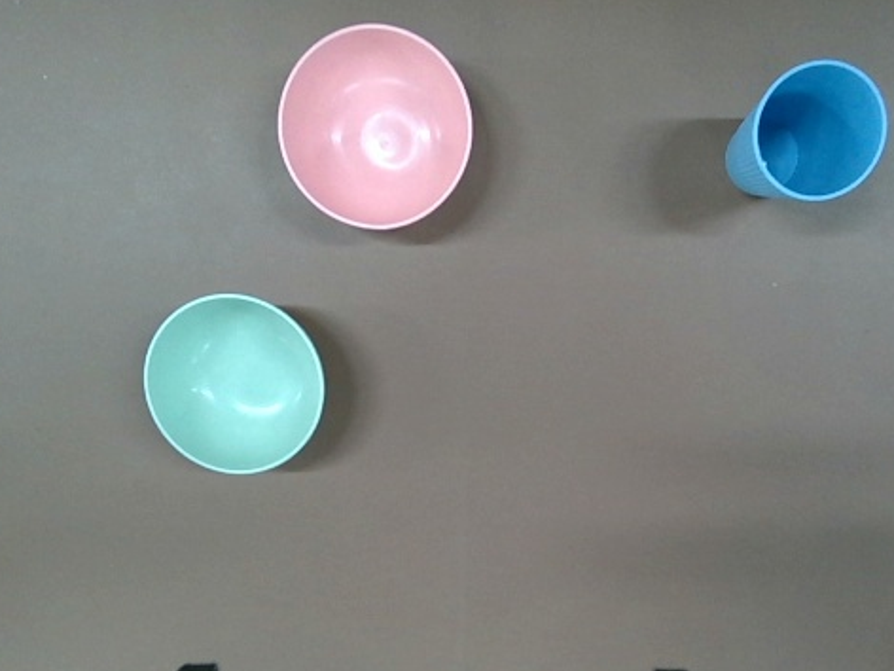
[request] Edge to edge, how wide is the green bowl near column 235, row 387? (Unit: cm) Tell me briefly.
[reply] About 13.0 cm.
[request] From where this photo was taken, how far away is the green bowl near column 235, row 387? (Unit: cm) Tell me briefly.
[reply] 58.7 cm.
